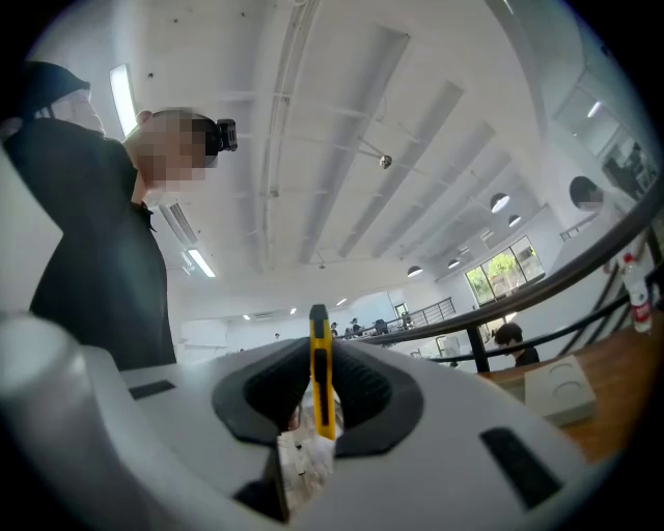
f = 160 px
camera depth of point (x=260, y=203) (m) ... 2.56
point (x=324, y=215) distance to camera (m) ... 3.55
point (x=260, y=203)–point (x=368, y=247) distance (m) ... 4.14
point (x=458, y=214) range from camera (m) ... 4.30
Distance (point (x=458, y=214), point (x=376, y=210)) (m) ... 3.24
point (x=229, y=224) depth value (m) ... 2.84
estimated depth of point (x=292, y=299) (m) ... 4.70
